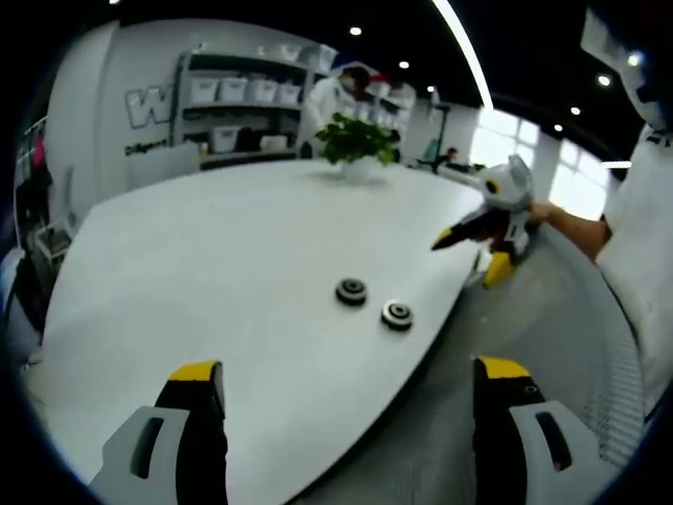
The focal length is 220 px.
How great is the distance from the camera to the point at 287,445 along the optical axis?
0.14 metres

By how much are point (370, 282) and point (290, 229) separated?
219 millimetres

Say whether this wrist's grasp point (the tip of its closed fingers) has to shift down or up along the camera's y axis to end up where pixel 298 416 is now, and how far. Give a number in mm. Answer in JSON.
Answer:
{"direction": "down", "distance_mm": 83}

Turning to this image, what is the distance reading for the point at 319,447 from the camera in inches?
5.48

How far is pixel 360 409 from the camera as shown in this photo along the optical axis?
176 mm

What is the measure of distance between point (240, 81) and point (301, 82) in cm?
93.5

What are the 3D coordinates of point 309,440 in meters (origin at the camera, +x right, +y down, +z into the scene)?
(-0.029, 0.156, 0.144)

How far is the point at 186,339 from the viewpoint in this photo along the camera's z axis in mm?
203

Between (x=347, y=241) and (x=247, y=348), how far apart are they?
29.4cm

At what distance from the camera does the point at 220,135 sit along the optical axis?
5.783ft

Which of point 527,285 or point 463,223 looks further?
point 463,223

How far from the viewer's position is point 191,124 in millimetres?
1646

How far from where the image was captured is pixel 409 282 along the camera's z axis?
0.36 m

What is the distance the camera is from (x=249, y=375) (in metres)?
0.19

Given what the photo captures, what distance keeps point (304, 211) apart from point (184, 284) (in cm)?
35.6

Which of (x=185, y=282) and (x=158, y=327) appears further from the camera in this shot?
(x=185, y=282)

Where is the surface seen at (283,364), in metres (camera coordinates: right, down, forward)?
(-0.063, 0.110, 0.208)

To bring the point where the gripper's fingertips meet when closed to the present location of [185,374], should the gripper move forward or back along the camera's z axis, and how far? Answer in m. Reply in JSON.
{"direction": "back", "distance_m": 0.043}

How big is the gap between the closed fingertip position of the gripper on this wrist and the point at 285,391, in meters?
0.11

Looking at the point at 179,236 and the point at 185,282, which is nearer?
the point at 185,282

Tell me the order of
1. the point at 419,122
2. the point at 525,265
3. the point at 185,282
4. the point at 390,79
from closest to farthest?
the point at 525,265 < the point at 185,282 < the point at 390,79 < the point at 419,122

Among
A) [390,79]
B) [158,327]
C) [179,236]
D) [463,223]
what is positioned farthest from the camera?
[390,79]

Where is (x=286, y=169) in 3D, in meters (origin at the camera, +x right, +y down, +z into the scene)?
(-0.290, -0.450, 1.042)

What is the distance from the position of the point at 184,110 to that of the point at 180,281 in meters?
2.15

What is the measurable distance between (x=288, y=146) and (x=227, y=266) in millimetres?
2702

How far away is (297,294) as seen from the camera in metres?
0.30

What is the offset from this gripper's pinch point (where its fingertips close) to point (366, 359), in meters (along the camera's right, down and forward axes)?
(0.021, 0.052, 0.112)
